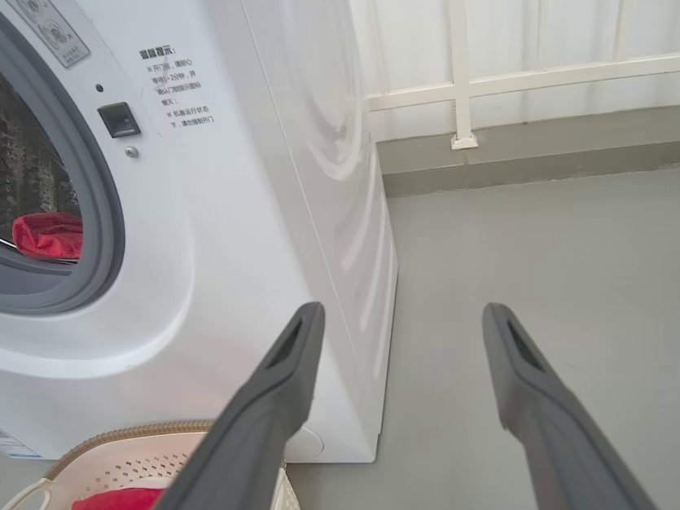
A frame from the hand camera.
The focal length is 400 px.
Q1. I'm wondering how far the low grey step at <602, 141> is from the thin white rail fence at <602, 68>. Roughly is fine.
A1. 19cm

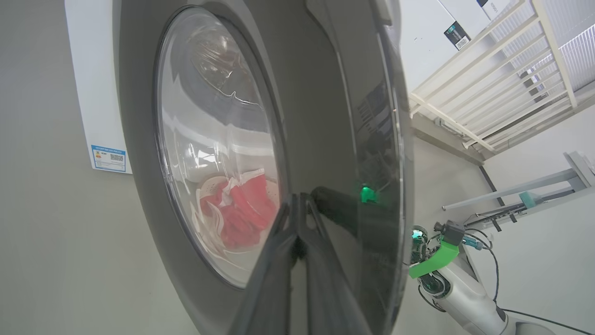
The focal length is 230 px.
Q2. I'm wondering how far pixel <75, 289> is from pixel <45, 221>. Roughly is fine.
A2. 19cm

